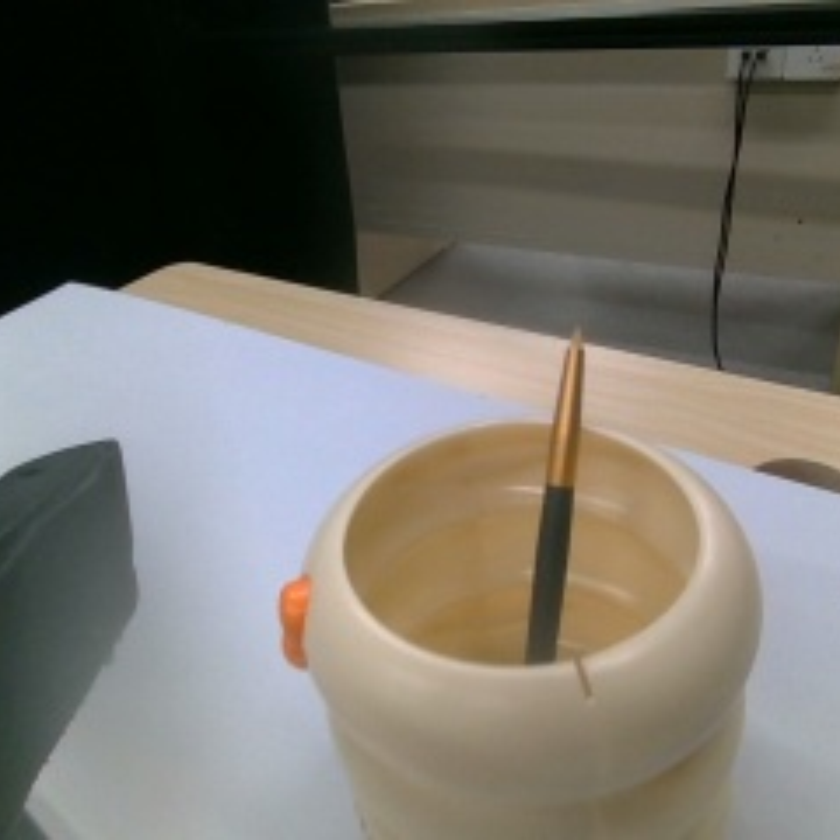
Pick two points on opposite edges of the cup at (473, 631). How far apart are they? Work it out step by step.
Real size ≈ 9.8 cm
Opposite edges: (288, 631), (757, 631)
Size in the image = 757 − 288 = 469 px
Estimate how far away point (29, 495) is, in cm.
7.7
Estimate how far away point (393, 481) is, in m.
0.20
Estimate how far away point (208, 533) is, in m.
0.33
